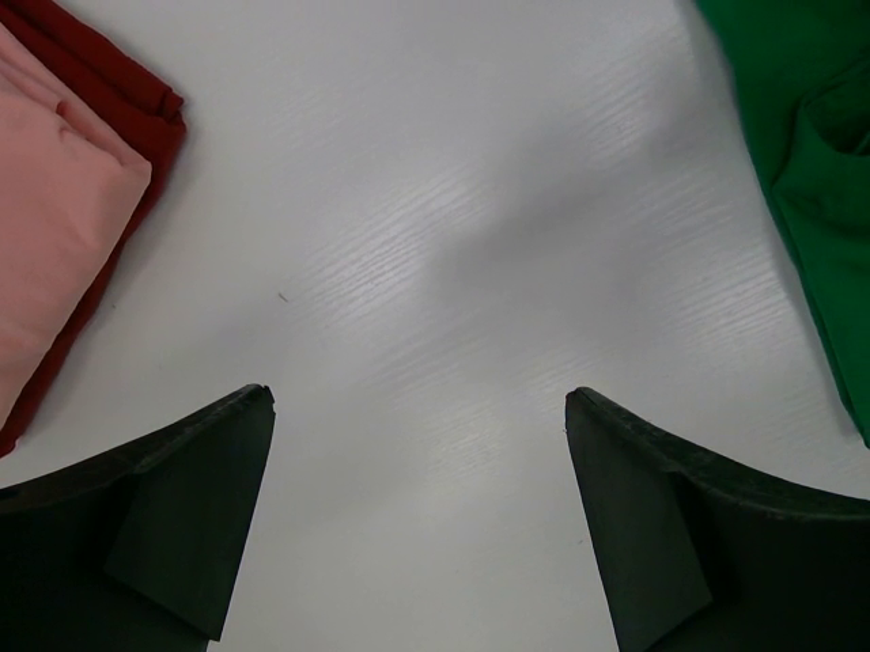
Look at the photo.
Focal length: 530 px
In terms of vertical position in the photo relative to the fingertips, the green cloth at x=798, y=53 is further up.
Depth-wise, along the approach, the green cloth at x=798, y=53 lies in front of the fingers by 17 cm.
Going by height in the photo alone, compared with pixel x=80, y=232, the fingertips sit lower.
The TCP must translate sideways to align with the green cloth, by 17 cm to the right.
